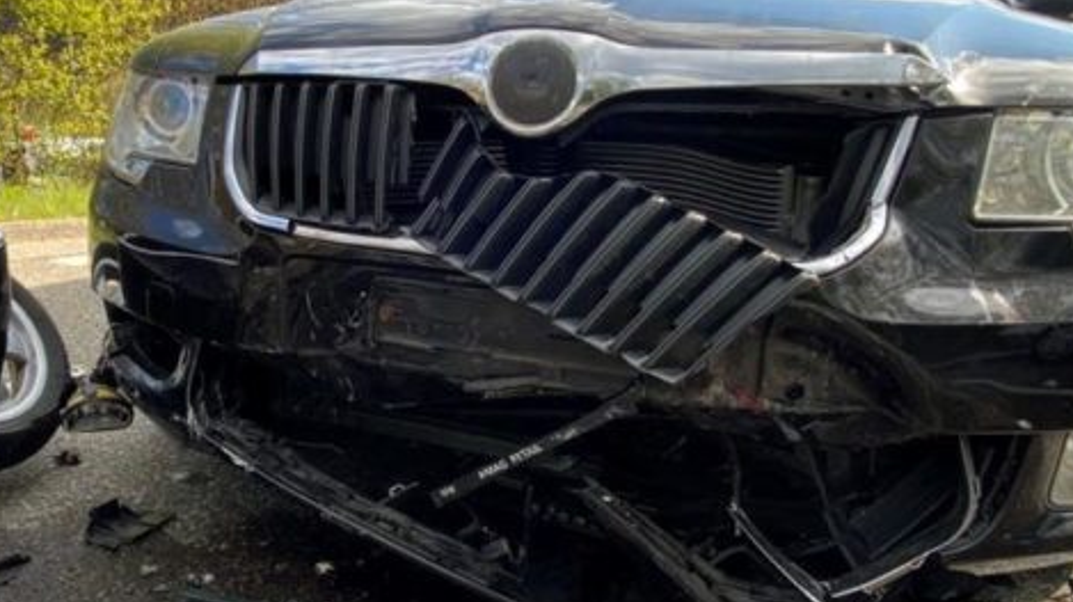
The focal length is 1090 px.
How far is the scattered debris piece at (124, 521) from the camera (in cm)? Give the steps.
Edges: (89, 509), (161, 531)
Real size ≈ 18.6 cm
Size in the image = sqrt((161 - 89)^2 + (531 - 509)^2) = 75 px
Depth = focal length * real size / size in the image = 1090 * 18.6 / 75 = 270.3 cm
